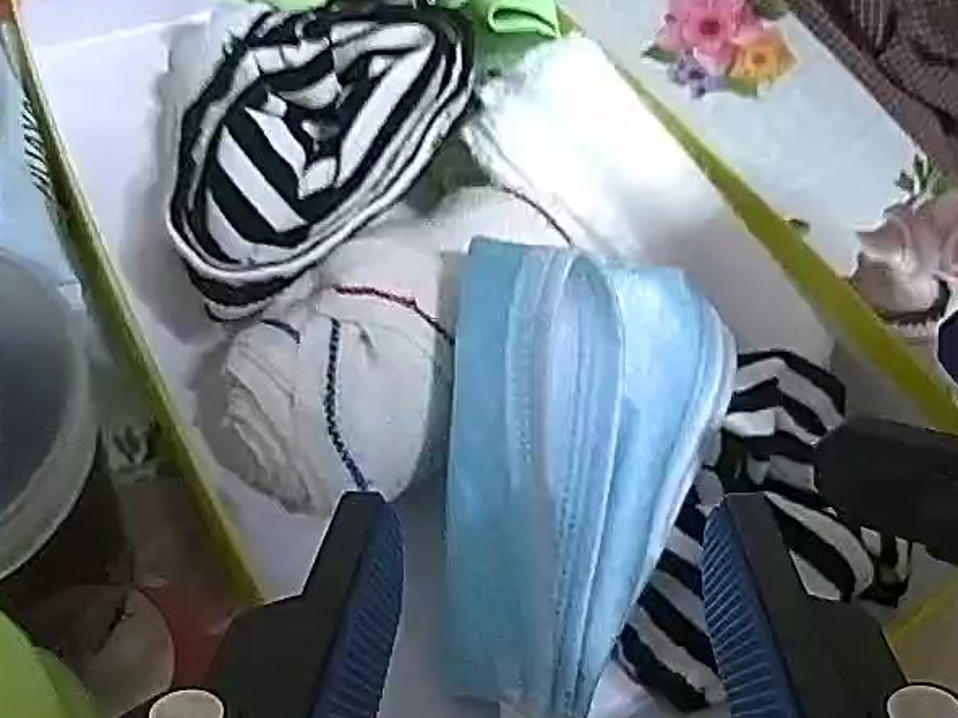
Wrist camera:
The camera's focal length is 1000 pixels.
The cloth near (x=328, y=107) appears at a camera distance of 19.4 centimeters.
